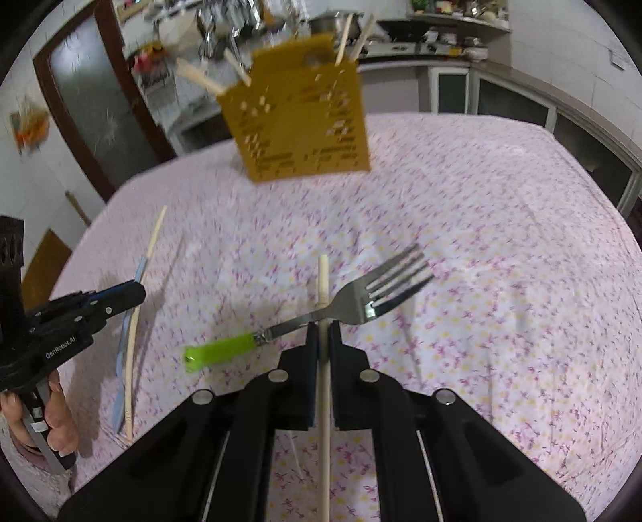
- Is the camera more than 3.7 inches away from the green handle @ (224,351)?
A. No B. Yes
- B.
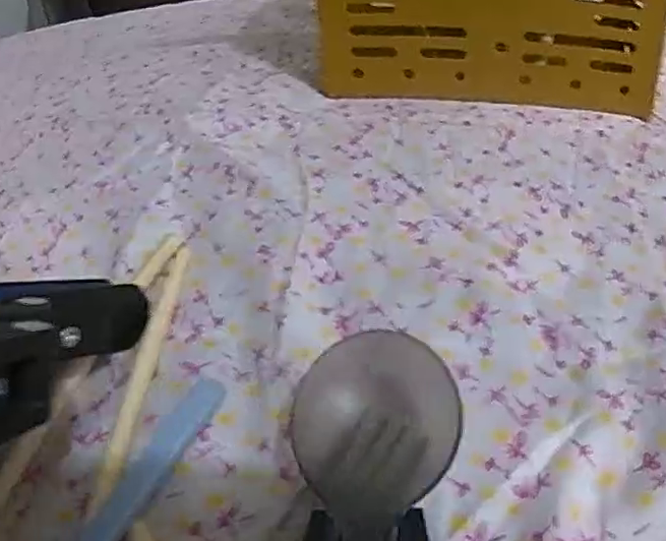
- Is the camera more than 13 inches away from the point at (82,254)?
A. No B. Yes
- A.
